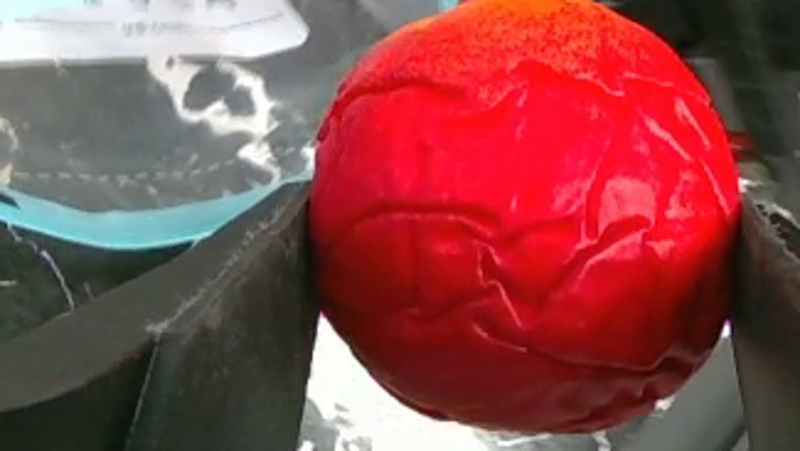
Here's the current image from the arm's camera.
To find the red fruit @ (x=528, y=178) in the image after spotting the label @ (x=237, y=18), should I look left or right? right
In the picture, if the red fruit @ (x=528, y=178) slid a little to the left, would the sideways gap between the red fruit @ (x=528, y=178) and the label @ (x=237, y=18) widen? no
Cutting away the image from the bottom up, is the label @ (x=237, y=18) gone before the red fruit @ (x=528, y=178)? no
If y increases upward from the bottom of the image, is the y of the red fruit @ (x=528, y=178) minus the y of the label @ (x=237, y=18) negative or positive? negative
